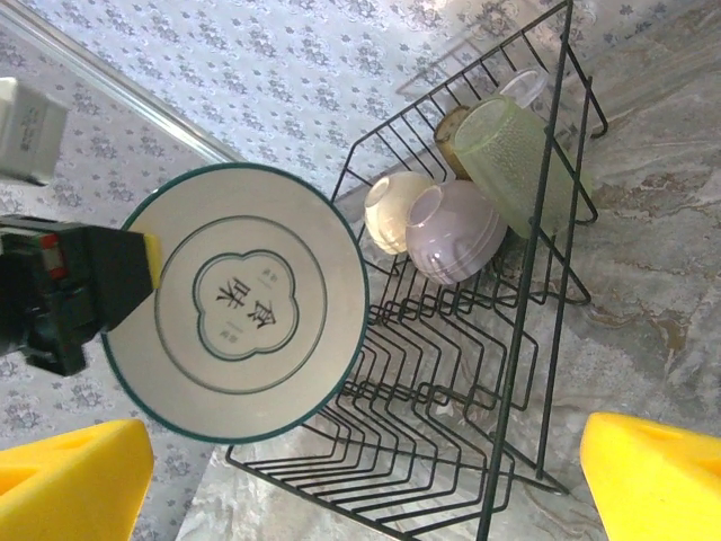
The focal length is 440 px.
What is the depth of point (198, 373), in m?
0.301
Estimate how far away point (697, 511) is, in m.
0.063
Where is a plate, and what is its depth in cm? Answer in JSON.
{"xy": [243, 340], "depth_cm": 31.7}
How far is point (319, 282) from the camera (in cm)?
34.1
